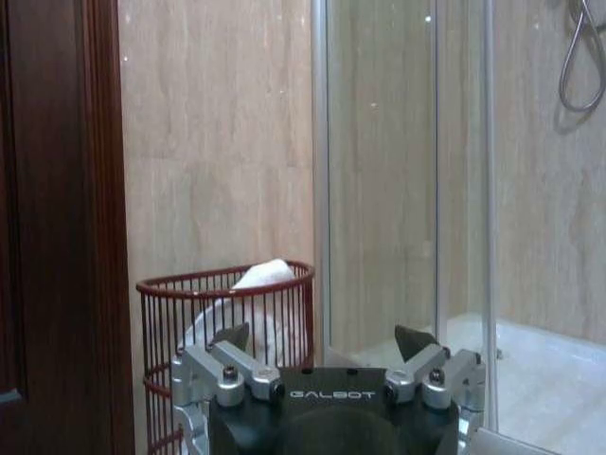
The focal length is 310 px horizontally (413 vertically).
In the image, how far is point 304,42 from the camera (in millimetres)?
894

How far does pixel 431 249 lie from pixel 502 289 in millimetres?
784

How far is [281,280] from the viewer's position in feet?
1.972

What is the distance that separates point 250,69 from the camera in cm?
80.5

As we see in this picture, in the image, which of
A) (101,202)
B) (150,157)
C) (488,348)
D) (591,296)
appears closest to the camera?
(488,348)

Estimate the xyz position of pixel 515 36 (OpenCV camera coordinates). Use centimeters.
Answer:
(83.8, -58.0, 123.0)

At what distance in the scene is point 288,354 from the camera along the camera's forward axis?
0.607 m

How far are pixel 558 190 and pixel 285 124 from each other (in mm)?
1023

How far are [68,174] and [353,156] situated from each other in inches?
26.40

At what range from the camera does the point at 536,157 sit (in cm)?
117.7

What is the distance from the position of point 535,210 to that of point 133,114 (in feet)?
4.478

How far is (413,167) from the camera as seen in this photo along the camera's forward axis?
0.668 meters

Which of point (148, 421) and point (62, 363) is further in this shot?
point (62, 363)

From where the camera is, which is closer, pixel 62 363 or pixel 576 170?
pixel 62 363

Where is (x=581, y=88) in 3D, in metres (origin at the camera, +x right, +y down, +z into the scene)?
(0.960, -0.367, 1.072)

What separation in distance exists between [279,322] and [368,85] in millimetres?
490

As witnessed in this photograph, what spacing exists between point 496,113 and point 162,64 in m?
1.250

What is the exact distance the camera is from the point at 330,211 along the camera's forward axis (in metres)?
0.889

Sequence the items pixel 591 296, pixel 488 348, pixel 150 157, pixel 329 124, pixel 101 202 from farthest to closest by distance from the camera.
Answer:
pixel 591 296, pixel 329 124, pixel 150 157, pixel 101 202, pixel 488 348

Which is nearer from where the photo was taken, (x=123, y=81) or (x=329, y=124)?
(x=123, y=81)

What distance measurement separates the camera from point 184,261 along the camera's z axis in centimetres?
71.9

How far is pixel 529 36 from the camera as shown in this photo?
119.2cm

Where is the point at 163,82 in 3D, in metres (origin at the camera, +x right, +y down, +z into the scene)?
(-0.324, -0.247, 0.691)
